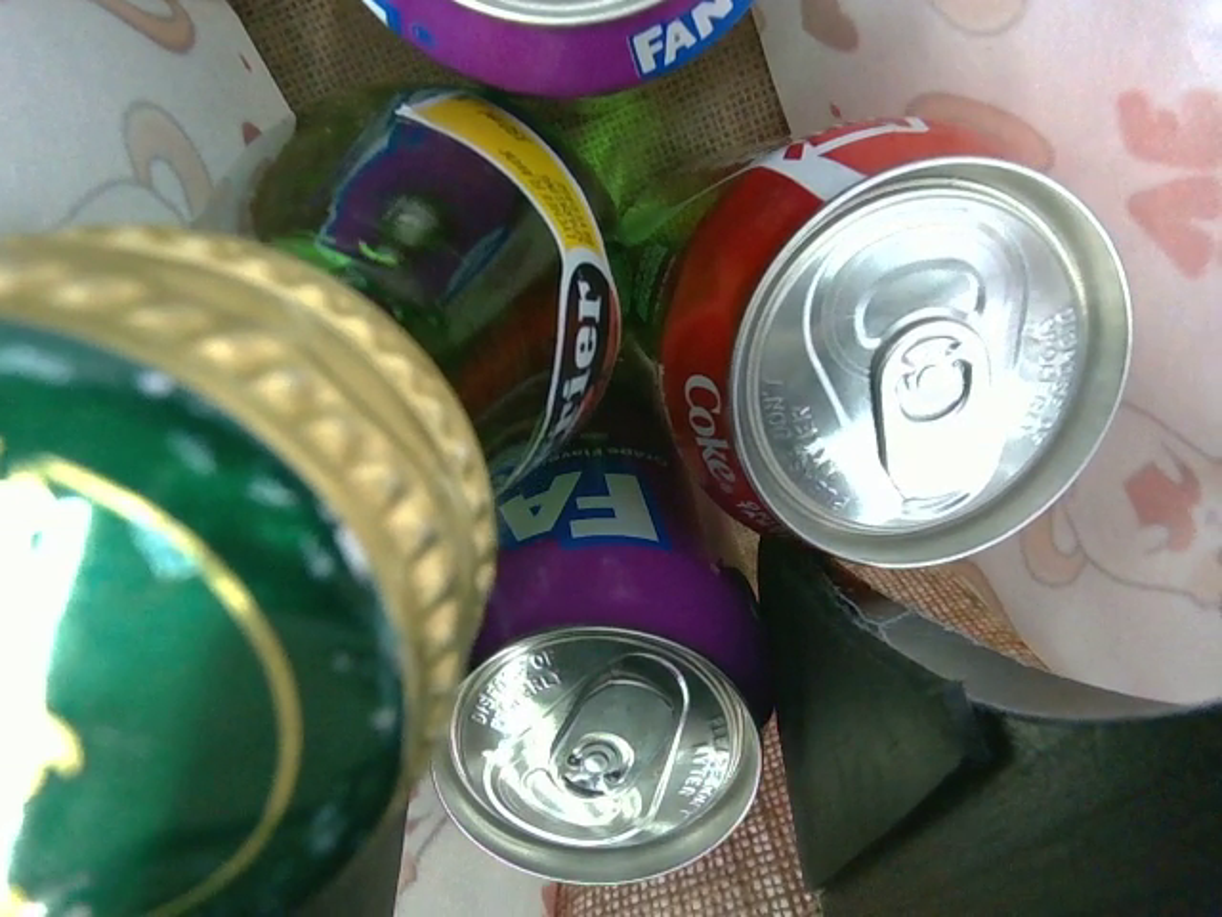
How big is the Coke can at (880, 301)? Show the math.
Actual span: about 6.2 cm
Edges: (820, 135), (970, 550)
Span in pixels = sqrt((970 - 820)^2 + (550 - 135)^2) = 441 px
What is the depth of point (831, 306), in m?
0.093
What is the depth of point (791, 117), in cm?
18.1
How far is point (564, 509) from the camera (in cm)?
12.5
